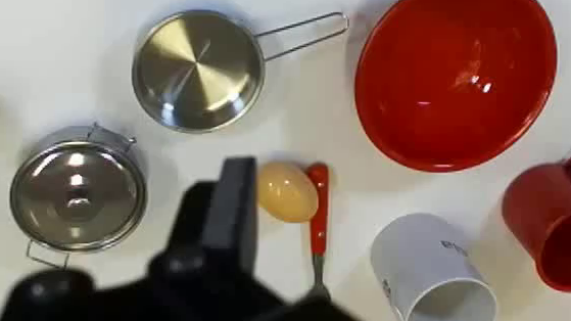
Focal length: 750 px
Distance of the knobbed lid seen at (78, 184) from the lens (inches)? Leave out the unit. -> 22.2
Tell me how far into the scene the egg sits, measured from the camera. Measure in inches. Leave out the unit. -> 23.7
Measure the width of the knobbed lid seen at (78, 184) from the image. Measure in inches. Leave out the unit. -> 3.8
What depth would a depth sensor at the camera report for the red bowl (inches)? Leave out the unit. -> 24.3
